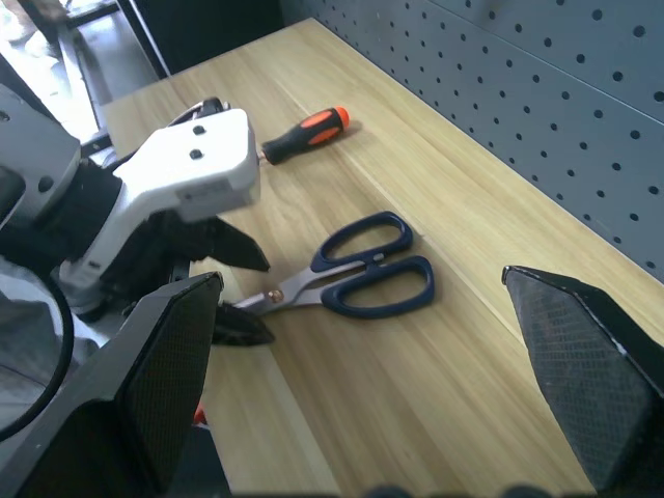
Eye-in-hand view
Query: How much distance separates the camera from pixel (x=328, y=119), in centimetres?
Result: The depth is 37.3 centimetres.
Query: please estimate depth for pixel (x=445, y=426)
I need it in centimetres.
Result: 22.4 centimetres from the camera.
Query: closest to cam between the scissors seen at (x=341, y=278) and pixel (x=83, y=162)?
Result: Pixel (x=83, y=162) is closer.
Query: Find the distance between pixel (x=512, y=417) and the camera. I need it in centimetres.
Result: Approximately 22.2 centimetres.
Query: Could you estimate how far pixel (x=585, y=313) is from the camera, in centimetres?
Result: 7.3 centimetres.
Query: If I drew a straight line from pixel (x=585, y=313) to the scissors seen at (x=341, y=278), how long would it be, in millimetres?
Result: 222 millimetres or so.
